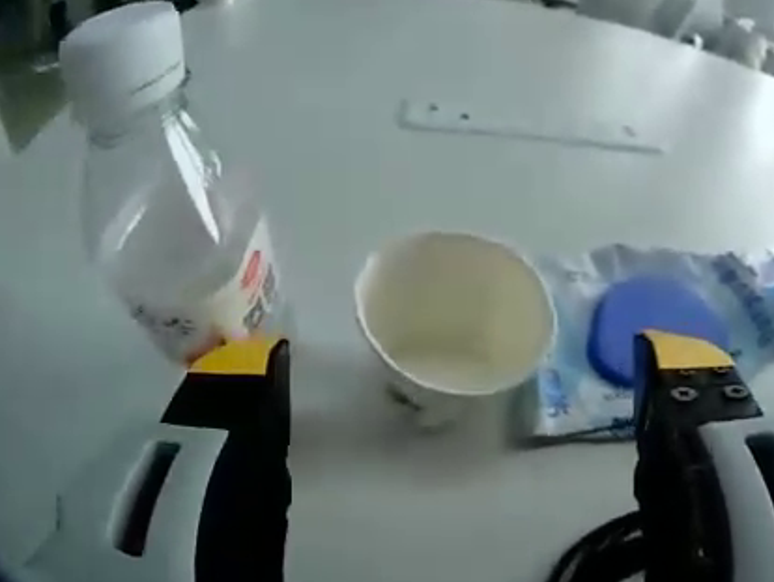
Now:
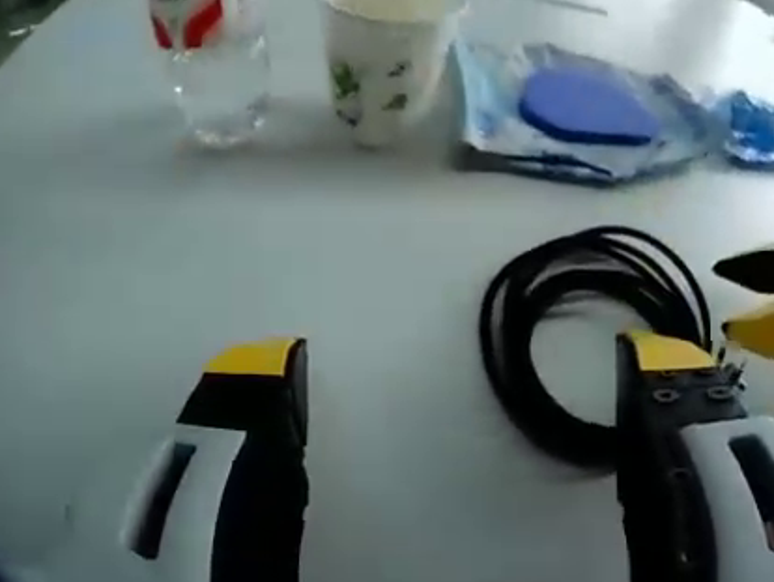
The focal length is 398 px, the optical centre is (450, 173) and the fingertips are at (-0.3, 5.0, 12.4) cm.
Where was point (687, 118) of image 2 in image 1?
[753, 317]
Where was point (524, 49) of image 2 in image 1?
[592, 258]
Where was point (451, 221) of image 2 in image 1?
[515, 508]
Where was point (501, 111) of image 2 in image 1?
[572, 367]
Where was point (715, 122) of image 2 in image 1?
out of view
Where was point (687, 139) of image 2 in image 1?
[753, 346]
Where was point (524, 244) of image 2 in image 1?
[596, 518]
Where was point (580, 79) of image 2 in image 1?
[646, 282]
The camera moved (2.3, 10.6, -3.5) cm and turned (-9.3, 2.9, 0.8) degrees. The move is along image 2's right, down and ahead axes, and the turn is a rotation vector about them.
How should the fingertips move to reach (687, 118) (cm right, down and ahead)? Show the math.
Match in image 1: (753, 317)
Lens distortion: too large to triangulate
Depth by eye: about 27.2 cm
Right of the camera: about 18.7 cm
Down from the camera: about -4.3 cm
From the fingertips = (right, down, depth) - fingertips = (18.7, -4.3, 27.2) - (-0.3, 5.0, 12.4) = (19.0, -9.3, 14.8) cm
Is that point where the fingertips would close? no
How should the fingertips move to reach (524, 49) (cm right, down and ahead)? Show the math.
Match in image 1: (592, 258)
Lens distortion: small
Corrected for the turn = (592, 258) rotated by (9.3, -2.9, -0.8) degrees = (568, 190)
Disparity in y = 190 - 49 = 141 px
Pixels from centre = 190 - 173 = 17 px
Depth = (focal length * move down - pixels from centre * move ahead) / disparity = (398 * 10.6 - 17 * (-3.5)) / 141 = (4218.8 - (-59.5)) / 141 = 4278.3 / 141 = 30.3 cm
Right of the camera: about 5.9 cm
Down from the camera: about -9.9 cm
From the fingertips = (right, down, depth) - fingertips = (5.9, -9.9, 30.3) - (-0.3, 5.0, 12.4) = (6.2, -14.9, 17.9) cm
Is that point where the fingertips would close? no
